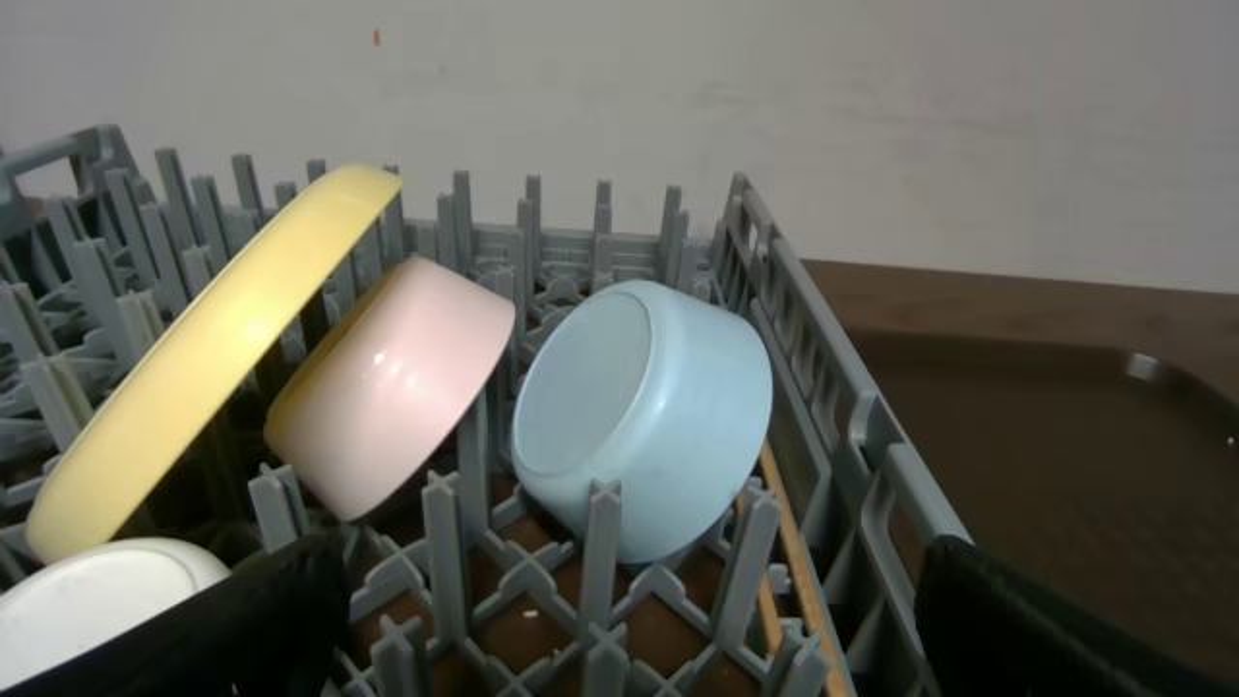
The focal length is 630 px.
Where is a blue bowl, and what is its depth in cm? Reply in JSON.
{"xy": [639, 419], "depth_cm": 21.7}
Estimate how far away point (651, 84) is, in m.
0.54
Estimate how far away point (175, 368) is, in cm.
16.5
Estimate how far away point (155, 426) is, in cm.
16.2
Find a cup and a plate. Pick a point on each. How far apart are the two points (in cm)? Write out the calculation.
Cup: at (97, 601), depth ≈ 14.1 cm
Plate: at (194, 378), depth ≈ 16.5 cm
Difference in the image plane ≈ 5.0 cm
Depth difference = 16.5 - 14.1 = 2.4 cm
Straight-line distance = sqrt(difference in the image plane^2 + depth difference^2) = sqrt(5.0^2 + 2.4^2) = 5.5 cm
